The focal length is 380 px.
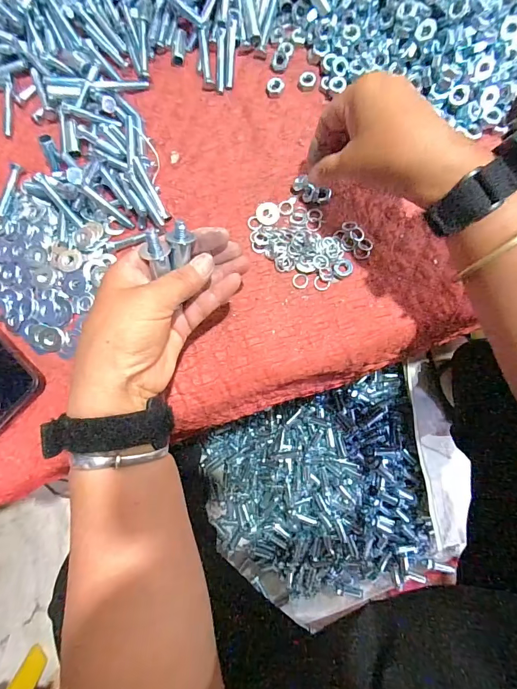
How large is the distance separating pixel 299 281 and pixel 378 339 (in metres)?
0.086

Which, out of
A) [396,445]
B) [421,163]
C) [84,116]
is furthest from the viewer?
[396,445]

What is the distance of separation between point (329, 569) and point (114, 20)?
84.3cm

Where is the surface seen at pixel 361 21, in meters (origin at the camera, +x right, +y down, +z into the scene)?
(0.095, -0.299, 0.349)

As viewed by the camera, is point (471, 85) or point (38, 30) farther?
point (38, 30)

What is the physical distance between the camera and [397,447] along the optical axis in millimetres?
661

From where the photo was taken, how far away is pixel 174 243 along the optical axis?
262 mm

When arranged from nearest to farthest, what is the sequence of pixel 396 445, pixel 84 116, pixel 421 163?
pixel 421 163 → pixel 84 116 → pixel 396 445

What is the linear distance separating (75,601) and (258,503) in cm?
51.8

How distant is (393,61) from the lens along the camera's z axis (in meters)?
0.352

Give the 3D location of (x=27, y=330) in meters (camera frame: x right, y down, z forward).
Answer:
(-0.210, -0.013, 0.343)

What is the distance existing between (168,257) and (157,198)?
0.121 meters

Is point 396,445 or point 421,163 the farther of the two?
point 396,445

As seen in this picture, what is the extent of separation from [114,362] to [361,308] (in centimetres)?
20.9

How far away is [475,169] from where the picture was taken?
0.220m

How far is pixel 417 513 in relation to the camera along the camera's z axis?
2.189 feet

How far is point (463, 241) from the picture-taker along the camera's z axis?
23.5cm

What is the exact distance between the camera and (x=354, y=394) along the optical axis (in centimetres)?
67.9

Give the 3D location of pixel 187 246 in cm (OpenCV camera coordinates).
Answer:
(-5.0, -6.9, 26.5)

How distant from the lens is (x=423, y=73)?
344 mm

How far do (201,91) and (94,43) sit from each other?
0.408 ft

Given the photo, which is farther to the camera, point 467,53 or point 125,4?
point 125,4

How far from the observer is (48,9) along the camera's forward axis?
1.262ft
